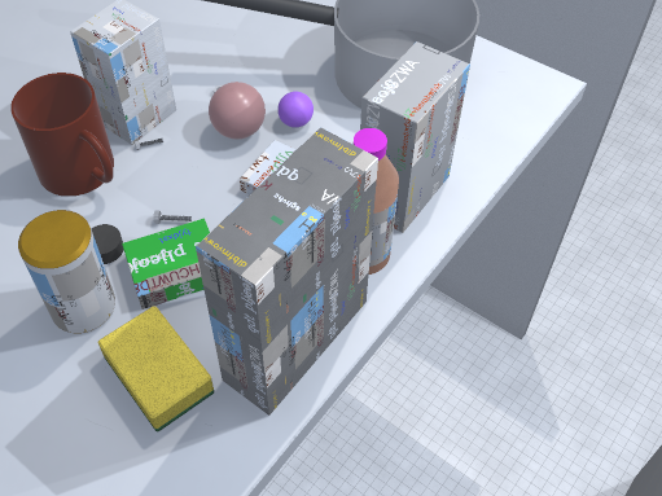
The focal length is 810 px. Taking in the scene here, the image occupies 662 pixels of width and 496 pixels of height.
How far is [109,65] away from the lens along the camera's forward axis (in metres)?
0.853

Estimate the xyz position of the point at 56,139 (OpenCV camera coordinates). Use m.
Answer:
(-0.287, -0.113, 0.831)

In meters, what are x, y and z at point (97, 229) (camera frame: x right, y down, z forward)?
(-0.248, -0.019, 0.855)

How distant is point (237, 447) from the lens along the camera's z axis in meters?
0.738

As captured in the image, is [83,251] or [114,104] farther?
[114,104]

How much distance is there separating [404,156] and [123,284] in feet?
1.040

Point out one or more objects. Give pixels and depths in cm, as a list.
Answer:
- box [264, 166]: 90.7 cm
- pot [375, 21]: 105.4 cm
- can [68, 270]: 71.5 cm

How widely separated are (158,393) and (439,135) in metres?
0.370

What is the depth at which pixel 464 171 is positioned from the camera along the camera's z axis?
3.063 feet

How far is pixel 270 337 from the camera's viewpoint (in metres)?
0.656

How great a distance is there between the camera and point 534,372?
1711 mm

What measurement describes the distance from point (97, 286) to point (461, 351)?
1.104 m

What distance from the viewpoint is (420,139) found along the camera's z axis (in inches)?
30.47

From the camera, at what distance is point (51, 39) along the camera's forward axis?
3.495 feet

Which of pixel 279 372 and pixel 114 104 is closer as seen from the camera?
pixel 279 372

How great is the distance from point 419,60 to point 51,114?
1.389ft

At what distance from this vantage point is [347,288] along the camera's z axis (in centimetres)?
75.7
